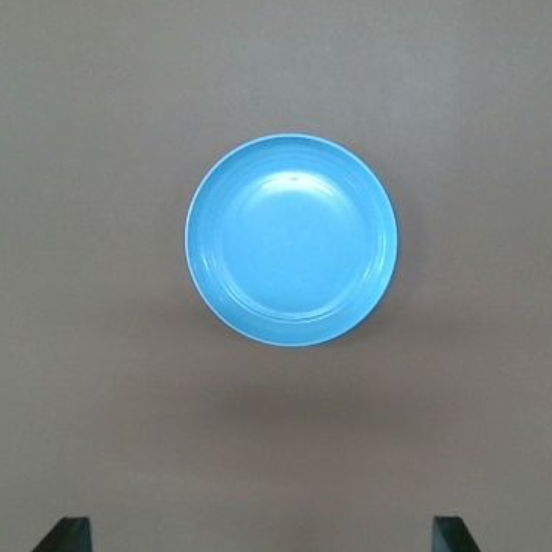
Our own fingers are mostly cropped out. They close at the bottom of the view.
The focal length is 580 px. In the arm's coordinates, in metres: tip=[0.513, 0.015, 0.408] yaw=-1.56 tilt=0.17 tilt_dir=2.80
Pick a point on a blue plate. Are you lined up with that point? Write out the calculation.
Blue plate: at (290, 223)
Going straight down, the gripper lands at: (314, 269)
Error right in the image ≈ -0.023 m
Error up in the image ≈ 0.045 m
Image right, in the arm's axes = (cos(yaw), sin(yaw)) = (cos(-1.56), sin(-1.56)) = (0.011, -1.000)
Image up, in the arm's axes = (-sin(yaw), cos(yaw)) = (1.000, 0.011)
Move = error right * image right + error up * image up = -0.023 * (0.011, -1.000) + 0.045 * (1.000, 0.011) = (0.045, 0.023) m
Target = tip + move = (0.513, 0.015) + (0.045, 0.023) = (0.558, 0.038) m
Distance to move = sqrt(0.045^2 + 0.023^2) = 0.051 m
Lined up (within 0.02 m)? 0.051 >= 0.02, so no
